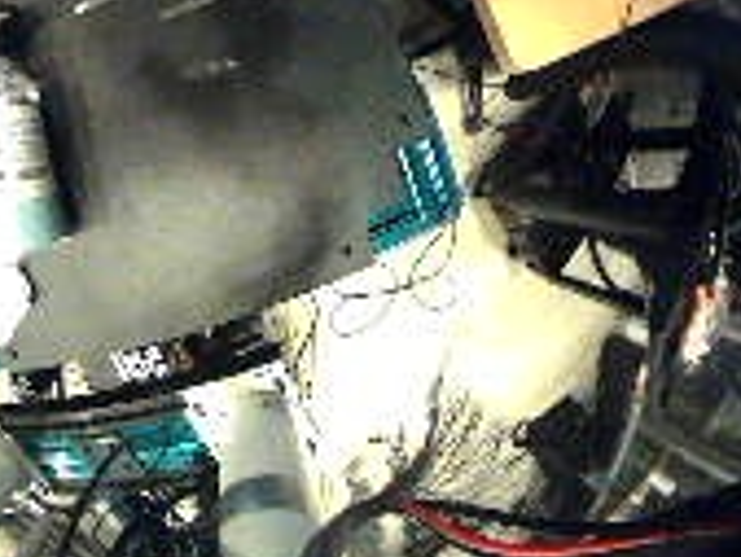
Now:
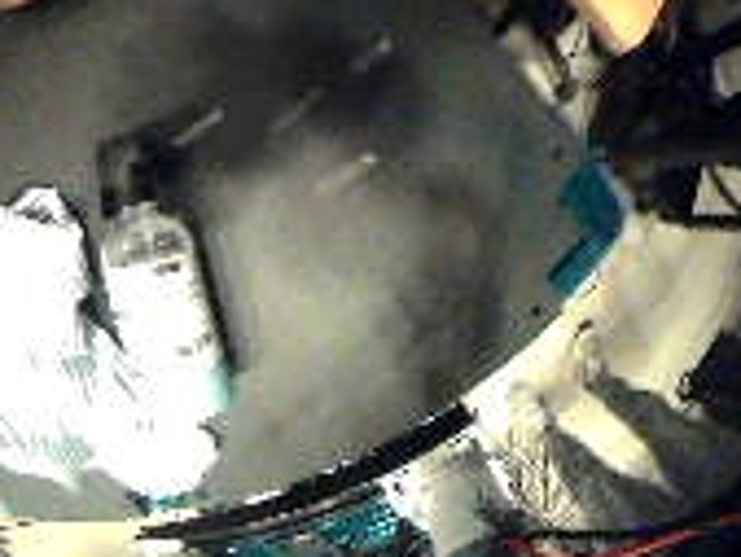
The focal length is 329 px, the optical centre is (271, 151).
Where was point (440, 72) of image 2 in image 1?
[321, 18]
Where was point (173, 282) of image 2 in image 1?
[20, 121]
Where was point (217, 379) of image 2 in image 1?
[42, 226]
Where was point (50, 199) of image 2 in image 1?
out of view
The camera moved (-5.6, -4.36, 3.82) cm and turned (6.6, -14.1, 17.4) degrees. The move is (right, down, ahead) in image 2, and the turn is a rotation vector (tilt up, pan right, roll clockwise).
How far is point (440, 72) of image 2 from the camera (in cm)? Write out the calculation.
Same point in image 1: (321, 18)
Lens distortion: too large to triangulate
Depth by eye ≈ 24.5 cm
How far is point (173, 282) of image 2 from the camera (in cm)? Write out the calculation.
Same point in image 1: (20, 121)
Lens distortion: too large to triangulate
Depth by eye ≈ 21.4 cm
